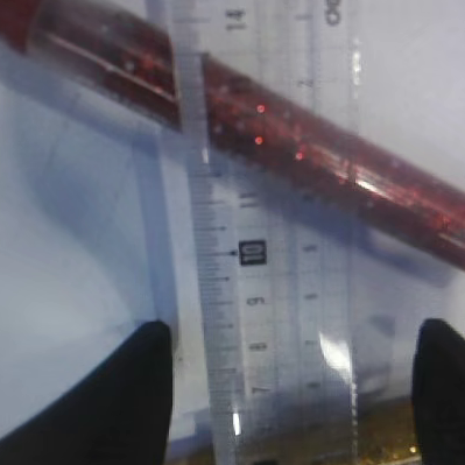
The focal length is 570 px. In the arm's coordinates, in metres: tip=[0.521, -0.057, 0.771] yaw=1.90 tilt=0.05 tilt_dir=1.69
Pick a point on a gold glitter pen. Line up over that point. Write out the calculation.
Gold glitter pen: pixel (377, 444)
Going straight down, the gripper lands at: (294, 360)
Error right in the picture ≈ 0.018 m
Error up in the picture ≈ -0.019 m
Picture right, in the arm's axes = (cos(yaw), sin(yaw)) = (cos(1.90), sin(1.90)) = (-0.323, 0.946)
Picture up, in the arm's axes = (-sin(yaw), cos(yaw)) = (-0.946, -0.323)
Move = error right × picture right + error up × picture up = 0.018 × (-0.323, 0.946) + (-0.019) × (-0.946, -0.323) = (0.012, 0.023) m
New position = tip + move = (0.521, -0.057) + (0.012, 0.023) = (0.533, -0.034) m
Distance to move = √(0.012² + 0.023²) = 0.026 m
Lined up to begin with (within 0.02 m)? 0.026 ≥ 0.02, so no
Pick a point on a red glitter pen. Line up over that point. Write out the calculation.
Red glitter pen: pixel (295, 153)
Going straight down, the gripper lands at: (294, 360)
Error right in the picture ≈ 0.000 m
Error up in the picture ≈ 0.046 m
Picture right, in the arm's axes = (cos(yaw), sin(yaw)) = (cos(1.90), sin(1.90)) = (-0.323, 0.946)
Picture up, in the arm's axes = (-sin(yaw), cos(yaw)) = (-0.946, -0.323)
Move = error right × picture right + error up × picture up = 0.000 × (-0.323, 0.946) + 0.046 × (-0.946, -0.323) = (-0.044, -0.015) m
New position = tip + move = (0.521, -0.057) + (-0.044, -0.015) = (0.477, -0.072) m
Distance to move = √((-0.044)² + (-0.015)²) = 0.046 m
Lined up to begin with (within 0.02 m)? 0.046 ≥ 0.02, so no
